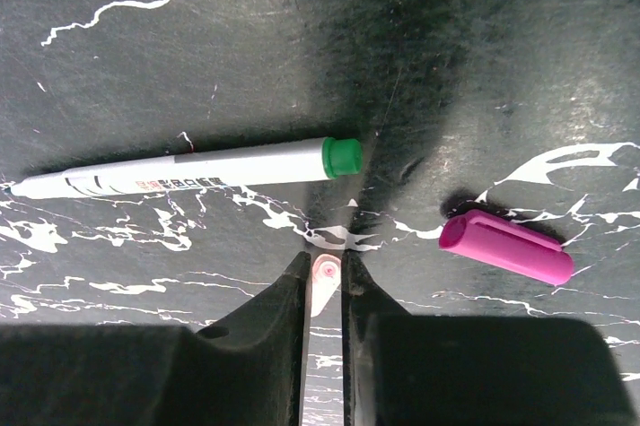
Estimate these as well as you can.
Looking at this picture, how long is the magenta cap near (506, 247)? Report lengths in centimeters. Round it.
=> 4 centimeters
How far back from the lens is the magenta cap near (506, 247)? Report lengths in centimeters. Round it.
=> 11 centimeters
